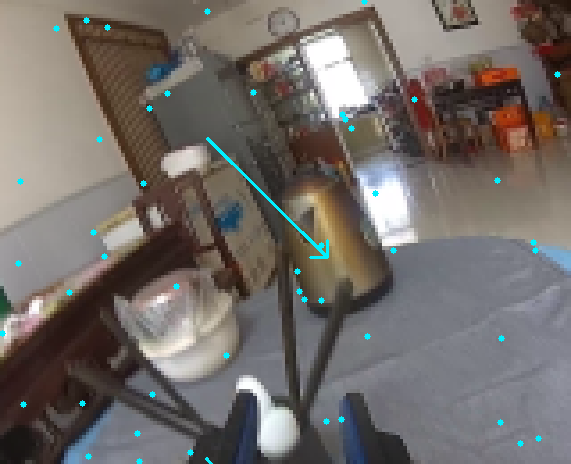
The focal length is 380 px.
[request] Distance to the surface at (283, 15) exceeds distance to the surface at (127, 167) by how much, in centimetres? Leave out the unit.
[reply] 161
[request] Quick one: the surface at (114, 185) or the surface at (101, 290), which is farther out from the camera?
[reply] surface at (114, 185)
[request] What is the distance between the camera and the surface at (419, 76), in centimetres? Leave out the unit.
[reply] 406
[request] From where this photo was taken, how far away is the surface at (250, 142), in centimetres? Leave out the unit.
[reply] 304
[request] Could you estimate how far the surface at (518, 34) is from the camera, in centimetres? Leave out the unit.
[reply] 359
